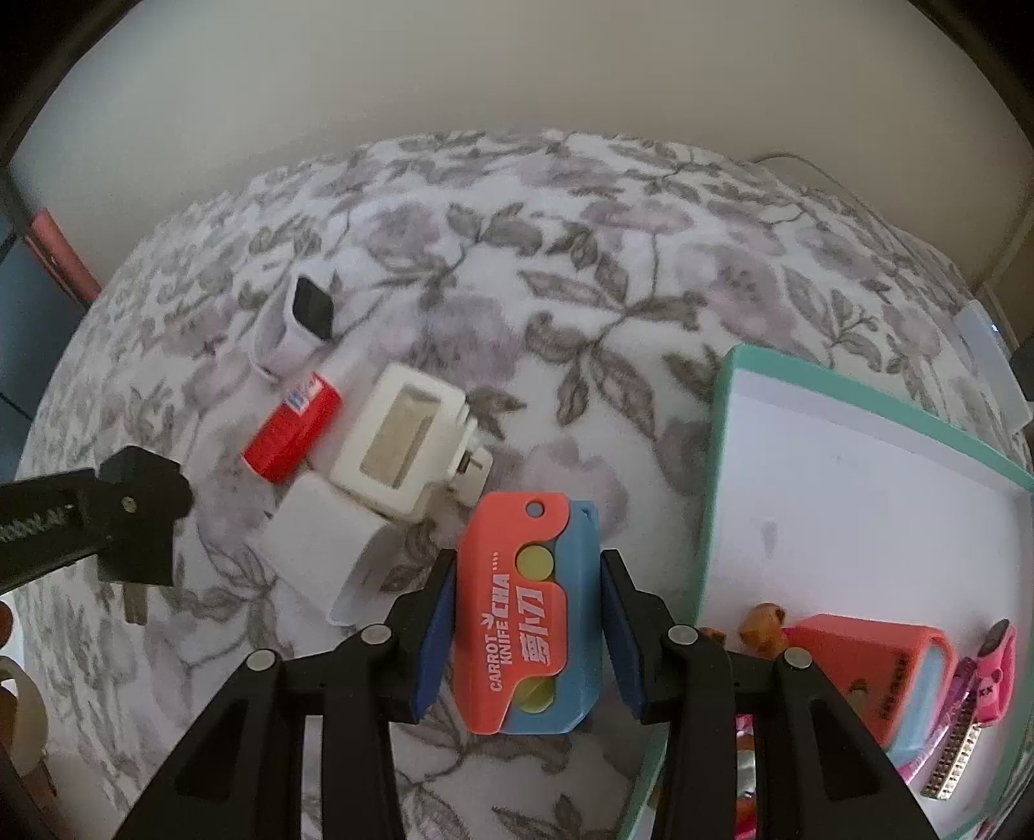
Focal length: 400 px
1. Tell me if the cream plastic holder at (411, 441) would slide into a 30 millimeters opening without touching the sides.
no
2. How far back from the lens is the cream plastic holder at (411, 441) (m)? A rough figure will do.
Its depth is about 0.14 meters.
